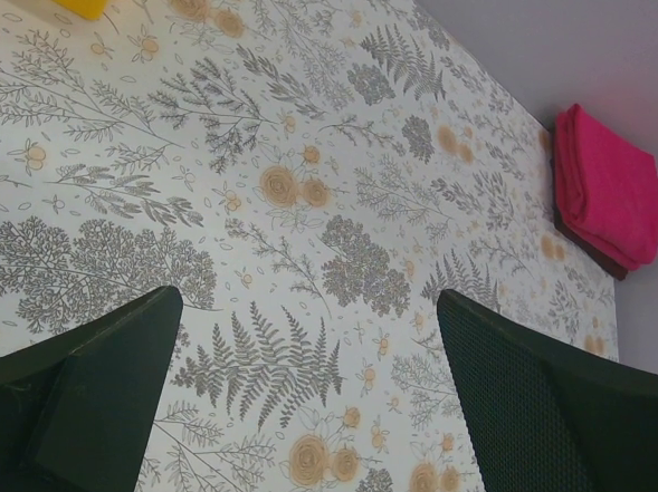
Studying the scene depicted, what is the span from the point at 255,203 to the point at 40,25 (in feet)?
0.66

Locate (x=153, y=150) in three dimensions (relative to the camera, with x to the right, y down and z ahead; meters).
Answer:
(-0.136, -0.074, 0.332)

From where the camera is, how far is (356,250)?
44.5 centimetres

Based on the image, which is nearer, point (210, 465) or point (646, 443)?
point (646, 443)

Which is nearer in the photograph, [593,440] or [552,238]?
[593,440]

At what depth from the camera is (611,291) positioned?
32.45 inches

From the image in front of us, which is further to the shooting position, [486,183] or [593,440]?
[486,183]

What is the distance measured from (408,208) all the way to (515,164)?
11.18 inches

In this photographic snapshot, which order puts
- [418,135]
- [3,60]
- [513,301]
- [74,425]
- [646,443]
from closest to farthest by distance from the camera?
[646,443], [74,425], [3,60], [418,135], [513,301]

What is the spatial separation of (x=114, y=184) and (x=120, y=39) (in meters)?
0.12

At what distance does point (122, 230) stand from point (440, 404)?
367 mm

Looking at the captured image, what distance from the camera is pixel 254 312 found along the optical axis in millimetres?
359

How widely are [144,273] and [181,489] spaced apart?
15.2cm

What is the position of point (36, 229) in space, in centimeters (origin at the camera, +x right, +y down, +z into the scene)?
(-18.9, -1.1, 27.3)

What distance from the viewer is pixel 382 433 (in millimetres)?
419

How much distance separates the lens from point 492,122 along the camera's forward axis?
26.50 inches

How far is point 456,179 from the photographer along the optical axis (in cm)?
58.3

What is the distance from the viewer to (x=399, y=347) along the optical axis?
455 mm

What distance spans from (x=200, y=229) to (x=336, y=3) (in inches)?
12.97

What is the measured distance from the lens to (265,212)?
385mm

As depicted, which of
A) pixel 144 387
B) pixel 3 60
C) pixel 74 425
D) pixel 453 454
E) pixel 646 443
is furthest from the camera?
pixel 453 454

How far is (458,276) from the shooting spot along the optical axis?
0.54 m

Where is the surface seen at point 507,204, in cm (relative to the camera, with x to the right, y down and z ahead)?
(26.2, -6.1, 65.2)
